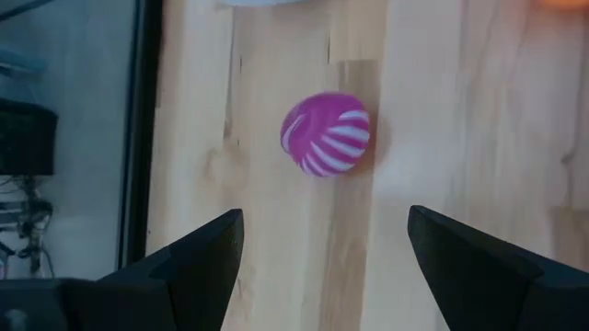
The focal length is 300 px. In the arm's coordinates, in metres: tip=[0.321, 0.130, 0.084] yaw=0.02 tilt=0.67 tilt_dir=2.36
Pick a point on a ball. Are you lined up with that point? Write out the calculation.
Ball: at (326, 125)
Going straight down, the gripper lands at: (384, 213)
Gap right in the picture ≈ -0.017 m
Gap up in the picture ≈ 0.047 m
Picture right, in the arm's axes = (cos(yaw), sin(yaw)) = (cos(0.02), sin(0.02)) = (1.000, 0.020)
Picture up, in the arm's axes = (-sin(yaw), cos(yaw)) = (-0.020, 1.000)
Move = gap right * picture right + gap up * picture up = -0.017 * (1.000, 0.020) + 0.047 * (-0.020, 1.000) = (-0.018, 0.047) m
New position = tip + move = (0.321, 0.130) + (-0.018, 0.047) = (0.303, 0.177) m
Length of the move = sqrt((-0.018)^2 + 0.047^2) = 0.050 m
Lined up (within 0.02 m)? 0.050 >= 0.02, so no
